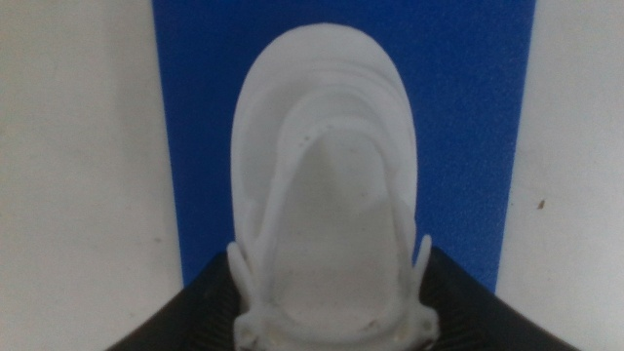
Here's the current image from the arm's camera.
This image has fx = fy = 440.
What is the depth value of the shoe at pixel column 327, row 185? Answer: 12.3 cm
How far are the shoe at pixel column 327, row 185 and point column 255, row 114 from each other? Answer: 2.9 cm
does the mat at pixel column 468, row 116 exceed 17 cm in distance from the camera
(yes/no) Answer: No
